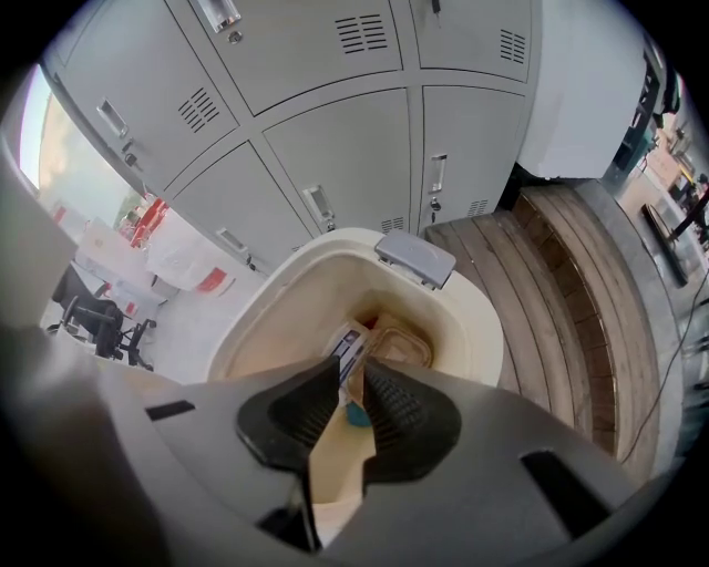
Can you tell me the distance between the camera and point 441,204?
427mm

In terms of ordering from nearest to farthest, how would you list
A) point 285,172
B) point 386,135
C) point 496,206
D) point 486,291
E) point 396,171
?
1. point 386,135
2. point 285,172
3. point 396,171
4. point 486,291
5. point 496,206

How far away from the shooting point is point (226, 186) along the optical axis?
0.961ft

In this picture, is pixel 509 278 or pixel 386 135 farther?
pixel 509 278

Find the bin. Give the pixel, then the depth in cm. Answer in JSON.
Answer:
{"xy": [277, 300], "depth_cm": 16.9}

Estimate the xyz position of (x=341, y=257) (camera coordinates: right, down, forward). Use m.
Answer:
(-0.013, -0.021, 0.175)

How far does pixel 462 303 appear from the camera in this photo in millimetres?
115

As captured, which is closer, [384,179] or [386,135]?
[386,135]

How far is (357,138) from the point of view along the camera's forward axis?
265 millimetres

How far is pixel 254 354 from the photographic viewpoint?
0.557 ft

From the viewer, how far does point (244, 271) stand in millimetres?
575

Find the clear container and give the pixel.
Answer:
[400,341]

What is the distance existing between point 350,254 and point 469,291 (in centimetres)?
11.2

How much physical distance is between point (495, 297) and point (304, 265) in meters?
0.465

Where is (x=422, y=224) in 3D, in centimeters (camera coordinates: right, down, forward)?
(21.7, -16.9, 49.4)

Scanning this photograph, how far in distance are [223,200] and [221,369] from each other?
37.6 cm

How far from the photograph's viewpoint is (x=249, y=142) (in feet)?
0.756

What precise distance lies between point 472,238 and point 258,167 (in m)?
0.594

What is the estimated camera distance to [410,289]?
5.70 inches
